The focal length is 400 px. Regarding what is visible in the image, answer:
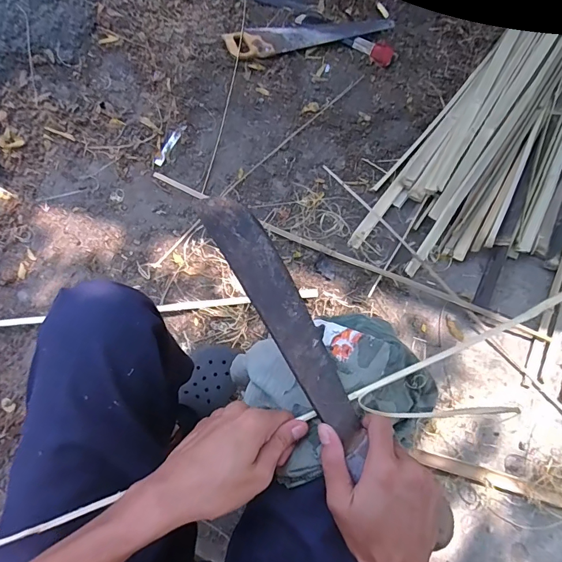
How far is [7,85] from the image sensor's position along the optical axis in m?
1.114

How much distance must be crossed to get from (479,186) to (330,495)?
0.962 meters

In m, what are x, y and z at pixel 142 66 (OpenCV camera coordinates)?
(-0.418, -0.647, 1.215)

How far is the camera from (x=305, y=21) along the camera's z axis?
1.292m

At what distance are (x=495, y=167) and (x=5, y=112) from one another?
4.369 feet

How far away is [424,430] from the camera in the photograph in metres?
0.829

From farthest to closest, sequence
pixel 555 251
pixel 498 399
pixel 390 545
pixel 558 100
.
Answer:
pixel 558 100, pixel 555 251, pixel 498 399, pixel 390 545

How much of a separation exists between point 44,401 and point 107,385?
2.19 inches

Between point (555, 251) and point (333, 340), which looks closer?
point (333, 340)

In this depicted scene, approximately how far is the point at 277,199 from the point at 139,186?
1.212 ft

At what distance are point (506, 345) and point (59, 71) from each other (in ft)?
4.622

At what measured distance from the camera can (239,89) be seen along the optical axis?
1.203m

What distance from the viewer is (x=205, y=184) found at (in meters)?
1.076

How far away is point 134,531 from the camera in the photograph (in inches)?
11.51

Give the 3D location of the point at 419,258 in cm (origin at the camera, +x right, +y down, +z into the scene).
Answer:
(34.6, -5.5, 100.6)

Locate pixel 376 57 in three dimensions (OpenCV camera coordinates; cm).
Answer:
(29.4, -68.7, 124.1)

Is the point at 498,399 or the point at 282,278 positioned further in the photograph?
the point at 498,399

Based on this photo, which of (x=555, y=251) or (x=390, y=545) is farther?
(x=555, y=251)

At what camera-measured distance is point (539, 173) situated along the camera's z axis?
42.19 inches

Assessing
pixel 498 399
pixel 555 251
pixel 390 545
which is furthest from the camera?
pixel 555 251

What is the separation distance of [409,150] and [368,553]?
1031 millimetres

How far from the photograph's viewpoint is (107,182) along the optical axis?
1.074 m

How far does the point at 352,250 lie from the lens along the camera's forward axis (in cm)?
101.5
